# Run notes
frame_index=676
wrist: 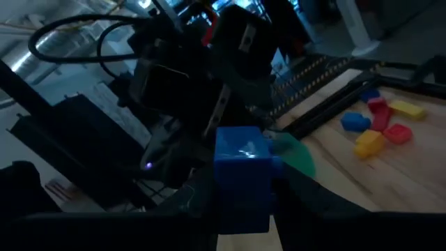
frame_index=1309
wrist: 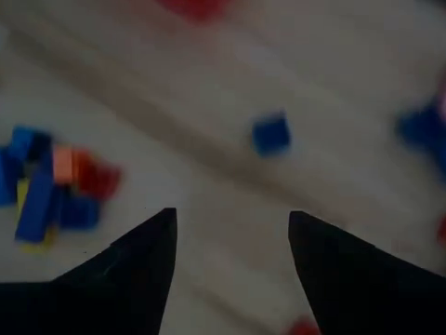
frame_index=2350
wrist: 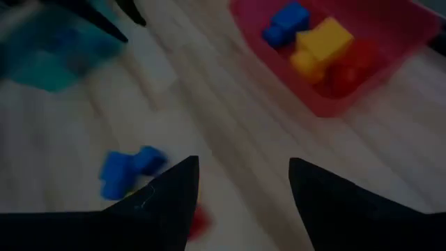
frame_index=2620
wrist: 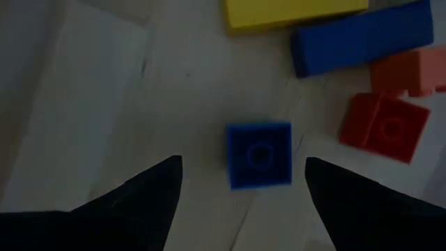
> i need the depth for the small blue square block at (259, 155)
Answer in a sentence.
The distance between the camera and the small blue square block at (259, 155) comes out to 0.4ft.
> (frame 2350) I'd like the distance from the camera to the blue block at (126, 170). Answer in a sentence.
The z-distance from the camera to the blue block at (126, 170) is 0.9ft.
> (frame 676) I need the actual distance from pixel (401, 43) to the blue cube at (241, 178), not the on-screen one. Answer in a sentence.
Pixel (401, 43) and the blue cube at (241, 178) sit about 9.8ft from each other.
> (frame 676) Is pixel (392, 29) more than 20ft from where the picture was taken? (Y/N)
N
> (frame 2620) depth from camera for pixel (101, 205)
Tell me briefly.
The depth at pixel (101, 205) is 0.2ft.
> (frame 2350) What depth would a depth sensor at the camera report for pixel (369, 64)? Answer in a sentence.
Seen from the camera, pixel (369, 64) lies at a depth of 0.8ft.
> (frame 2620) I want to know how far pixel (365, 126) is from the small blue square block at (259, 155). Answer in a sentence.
The estimated distance from the small blue square block at (259, 155) to pixel (365, 126) is 0.2ft.
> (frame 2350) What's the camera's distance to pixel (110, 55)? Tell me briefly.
Judging by eye, pixel (110, 55) is 1.3ft from the camera.
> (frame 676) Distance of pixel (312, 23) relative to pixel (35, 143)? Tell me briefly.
Straight-line distance, pixel (35, 143) to pixel (312, 23): 15.4ft.
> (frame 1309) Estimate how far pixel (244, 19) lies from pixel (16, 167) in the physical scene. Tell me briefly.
The distance from pixel (16, 167) to pixel (244, 19) is 0.9ft.
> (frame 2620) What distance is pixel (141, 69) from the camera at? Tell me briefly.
Pixel (141, 69) appears at a camera distance of 0.4ft.
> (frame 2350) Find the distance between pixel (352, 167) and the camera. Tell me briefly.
From the lens, pixel (352, 167) is about 0.8ft away.
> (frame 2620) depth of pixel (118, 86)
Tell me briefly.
The distance from the camera to pixel (118, 86) is 0.4ft.
